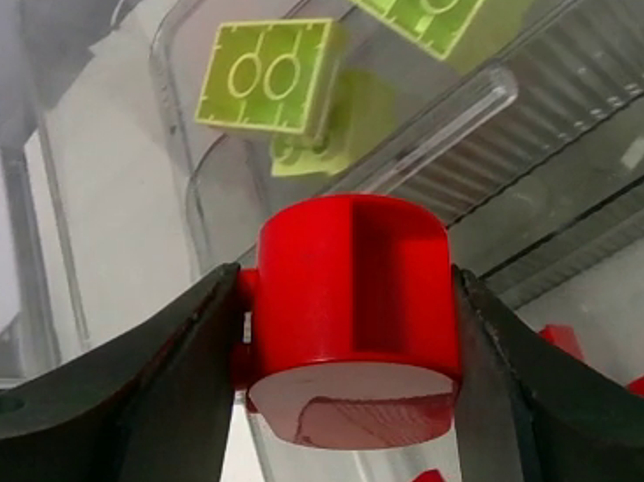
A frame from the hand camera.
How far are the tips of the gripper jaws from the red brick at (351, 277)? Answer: 3.0 cm away.
